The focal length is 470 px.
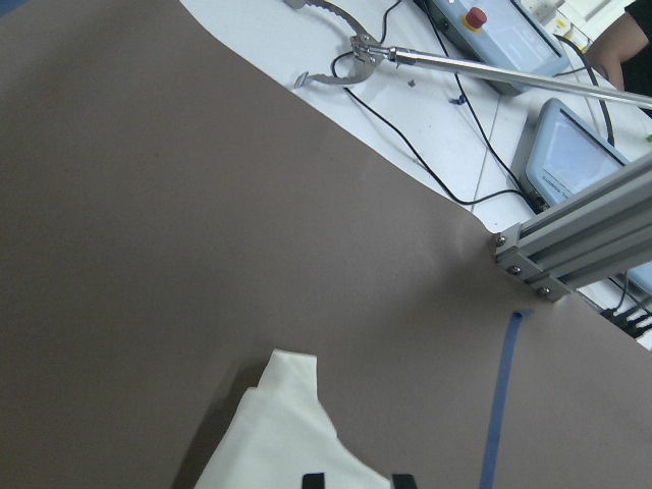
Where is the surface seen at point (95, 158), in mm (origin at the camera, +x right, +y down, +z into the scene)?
(-130, -50, 267)

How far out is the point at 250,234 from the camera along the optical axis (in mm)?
299

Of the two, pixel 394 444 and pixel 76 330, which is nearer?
pixel 76 330

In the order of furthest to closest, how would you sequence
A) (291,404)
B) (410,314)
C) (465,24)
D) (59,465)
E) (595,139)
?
(595,139)
(465,24)
(410,314)
(291,404)
(59,465)

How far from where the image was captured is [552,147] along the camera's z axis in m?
0.679

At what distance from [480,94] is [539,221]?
375mm

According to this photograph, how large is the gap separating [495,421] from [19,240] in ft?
1.058

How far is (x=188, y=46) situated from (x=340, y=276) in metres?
0.191

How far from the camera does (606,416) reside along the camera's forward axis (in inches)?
16.11

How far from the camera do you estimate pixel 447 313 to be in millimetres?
358

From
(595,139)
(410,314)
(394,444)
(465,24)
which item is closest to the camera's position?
(394,444)

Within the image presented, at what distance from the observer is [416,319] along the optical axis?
34.1 centimetres

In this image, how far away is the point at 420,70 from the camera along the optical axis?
649 mm

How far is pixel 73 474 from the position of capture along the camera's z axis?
21.0cm

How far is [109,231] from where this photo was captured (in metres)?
0.256

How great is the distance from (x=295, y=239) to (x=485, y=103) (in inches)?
19.90

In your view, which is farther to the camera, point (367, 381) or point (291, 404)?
point (367, 381)

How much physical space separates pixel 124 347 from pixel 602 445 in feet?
1.259

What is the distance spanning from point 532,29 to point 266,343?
0.754 meters

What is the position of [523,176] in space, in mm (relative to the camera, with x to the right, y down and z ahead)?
(271, -97, 654)

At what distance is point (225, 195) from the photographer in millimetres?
300

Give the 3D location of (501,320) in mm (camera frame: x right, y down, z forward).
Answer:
(142, 59, 385)
